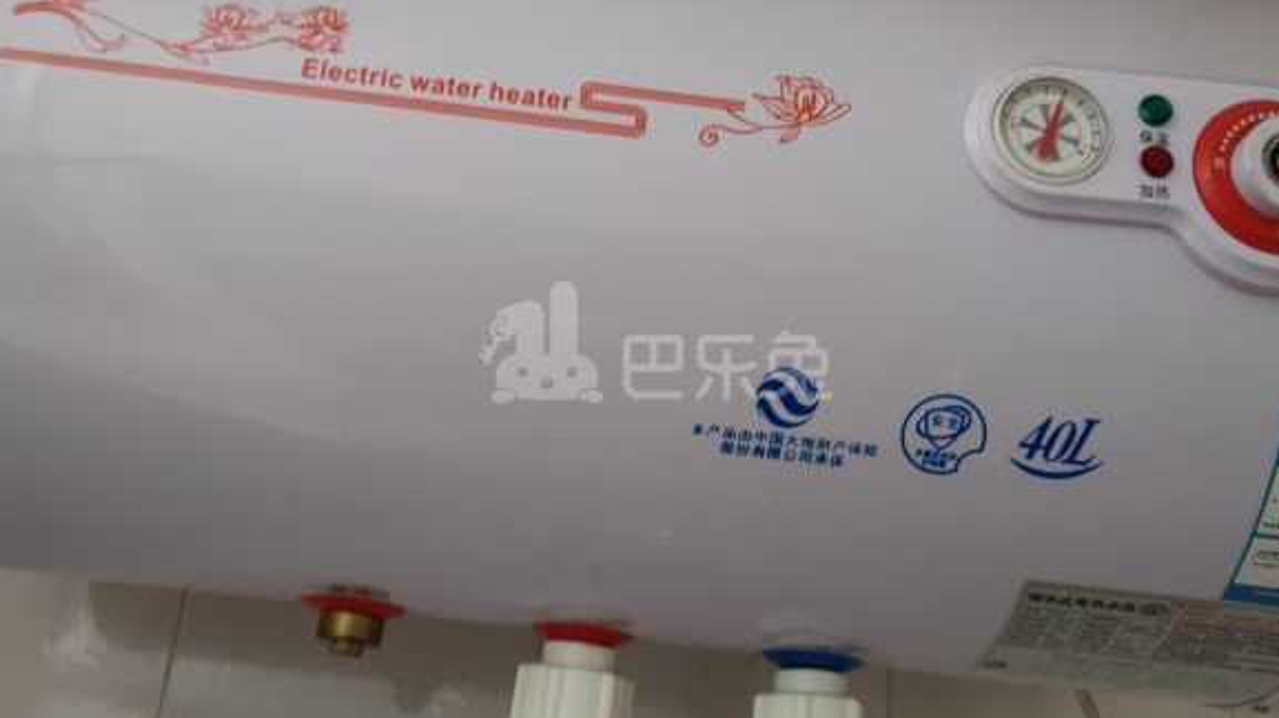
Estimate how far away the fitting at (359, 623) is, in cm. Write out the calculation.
Endpoints: (314, 610), (402, 610)
Actual span: about 3.7 cm
Apparent span = 402 - 314 = 88 px
Focal length: about 1280 px
Distance = focal length * actual span / apparent span = 1280 * 3.7 / 88 = 53.8 cm
